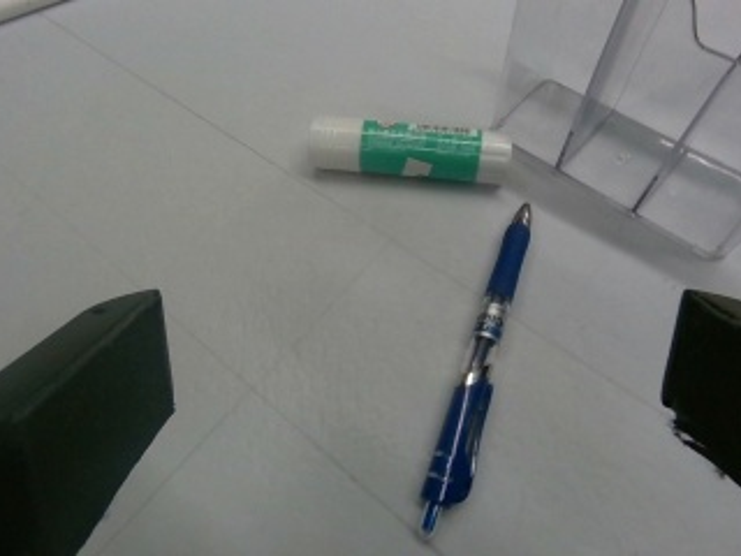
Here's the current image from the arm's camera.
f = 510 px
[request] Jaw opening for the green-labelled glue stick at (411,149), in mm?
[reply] Approximately 25mm.
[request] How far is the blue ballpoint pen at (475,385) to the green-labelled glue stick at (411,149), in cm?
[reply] 11.3cm
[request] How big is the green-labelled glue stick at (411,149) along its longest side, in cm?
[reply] Approximately 9.4cm.
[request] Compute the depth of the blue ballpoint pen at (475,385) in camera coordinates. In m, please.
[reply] The camera is 0.192m from the blue ballpoint pen at (475,385).
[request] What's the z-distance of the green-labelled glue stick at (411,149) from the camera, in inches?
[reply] Estimated at 9.4in.
